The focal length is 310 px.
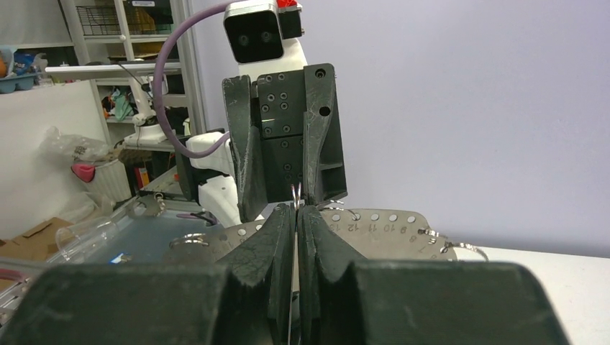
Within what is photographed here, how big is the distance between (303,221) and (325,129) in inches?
4.01

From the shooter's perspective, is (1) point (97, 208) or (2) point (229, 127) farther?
(1) point (97, 208)

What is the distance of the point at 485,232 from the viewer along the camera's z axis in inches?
27.23

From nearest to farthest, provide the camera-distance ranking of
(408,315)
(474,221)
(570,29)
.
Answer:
(408,315)
(570,29)
(474,221)

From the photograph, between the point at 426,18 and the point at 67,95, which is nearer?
the point at 426,18

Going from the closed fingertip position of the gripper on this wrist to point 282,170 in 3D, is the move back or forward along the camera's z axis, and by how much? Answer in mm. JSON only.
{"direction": "forward", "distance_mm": 92}

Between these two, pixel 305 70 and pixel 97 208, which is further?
pixel 97 208

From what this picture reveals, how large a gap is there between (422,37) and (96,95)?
9.260 ft

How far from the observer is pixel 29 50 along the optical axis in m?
2.310

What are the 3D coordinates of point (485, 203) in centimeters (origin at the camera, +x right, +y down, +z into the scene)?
(39.1, 6.7, 66.4)

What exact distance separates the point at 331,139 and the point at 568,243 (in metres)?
0.725

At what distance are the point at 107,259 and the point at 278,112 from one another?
638 millimetres

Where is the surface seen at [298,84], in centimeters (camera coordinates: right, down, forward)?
(-0.3, -6.6, 23.4)

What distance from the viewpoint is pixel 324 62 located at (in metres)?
0.605

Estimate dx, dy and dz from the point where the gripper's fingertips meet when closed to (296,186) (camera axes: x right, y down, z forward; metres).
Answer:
(-0.002, -0.007, 0.093)

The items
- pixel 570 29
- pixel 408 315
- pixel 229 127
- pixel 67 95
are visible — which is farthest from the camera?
pixel 67 95

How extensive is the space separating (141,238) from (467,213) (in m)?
0.751

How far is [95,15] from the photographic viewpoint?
101.40 inches

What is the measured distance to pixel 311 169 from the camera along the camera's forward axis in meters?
0.183

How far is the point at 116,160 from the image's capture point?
7.581 feet

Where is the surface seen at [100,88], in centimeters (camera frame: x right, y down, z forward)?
(-170.1, -70.6, 259.8)

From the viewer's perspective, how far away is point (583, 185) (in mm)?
610

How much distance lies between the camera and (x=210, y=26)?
0.641 m

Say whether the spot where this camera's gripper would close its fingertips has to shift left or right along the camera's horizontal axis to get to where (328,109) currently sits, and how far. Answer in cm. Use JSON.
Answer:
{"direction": "right", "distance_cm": 2.1}

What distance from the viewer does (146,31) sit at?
2538mm

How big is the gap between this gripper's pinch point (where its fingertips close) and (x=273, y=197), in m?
0.096

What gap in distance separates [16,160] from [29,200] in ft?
0.911
